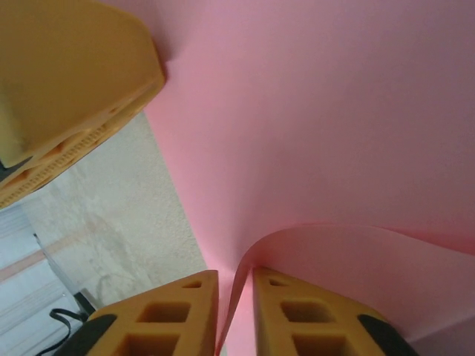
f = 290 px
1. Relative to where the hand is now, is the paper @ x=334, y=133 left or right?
right
